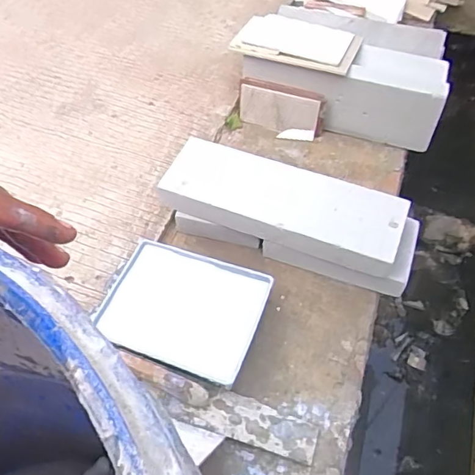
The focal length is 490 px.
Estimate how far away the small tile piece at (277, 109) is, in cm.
152.3
